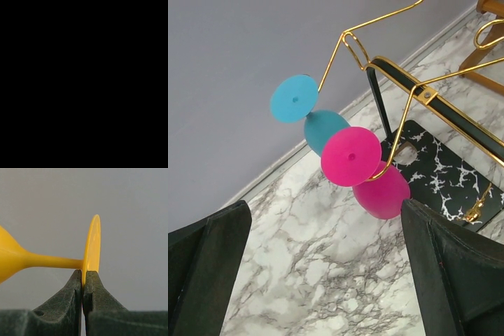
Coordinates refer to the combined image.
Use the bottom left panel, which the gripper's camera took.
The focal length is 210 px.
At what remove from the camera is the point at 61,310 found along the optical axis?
0.079 meters

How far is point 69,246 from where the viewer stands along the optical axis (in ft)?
0.996

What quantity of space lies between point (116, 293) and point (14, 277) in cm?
17.3

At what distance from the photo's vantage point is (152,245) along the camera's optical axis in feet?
0.979

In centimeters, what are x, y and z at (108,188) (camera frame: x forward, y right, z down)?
(25.4, 3.0, -8.0)

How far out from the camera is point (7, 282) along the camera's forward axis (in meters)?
0.346

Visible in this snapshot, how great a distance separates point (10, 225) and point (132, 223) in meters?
0.169

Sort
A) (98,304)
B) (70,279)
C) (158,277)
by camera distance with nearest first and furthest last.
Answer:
(98,304), (70,279), (158,277)

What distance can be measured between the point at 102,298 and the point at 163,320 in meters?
0.059

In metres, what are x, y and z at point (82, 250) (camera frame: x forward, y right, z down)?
(0.307, -0.001, -0.002)

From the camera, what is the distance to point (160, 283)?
339mm

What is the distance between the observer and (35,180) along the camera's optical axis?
0.252 meters

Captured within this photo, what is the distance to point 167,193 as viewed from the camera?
25.5 cm

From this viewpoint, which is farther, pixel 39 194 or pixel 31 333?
pixel 39 194

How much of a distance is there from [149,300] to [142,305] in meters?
0.016

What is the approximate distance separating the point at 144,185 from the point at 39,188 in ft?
0.433

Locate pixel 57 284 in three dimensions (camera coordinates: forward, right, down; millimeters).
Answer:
(346, -43, 55)

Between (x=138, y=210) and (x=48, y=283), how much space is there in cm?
18.7

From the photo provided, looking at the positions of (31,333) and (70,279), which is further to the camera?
(70,279)

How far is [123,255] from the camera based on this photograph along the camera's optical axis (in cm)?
31.0

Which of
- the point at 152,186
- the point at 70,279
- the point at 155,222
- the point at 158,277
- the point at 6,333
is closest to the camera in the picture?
the point at 6,333

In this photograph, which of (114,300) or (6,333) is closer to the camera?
(6,333)

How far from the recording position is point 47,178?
0.250m
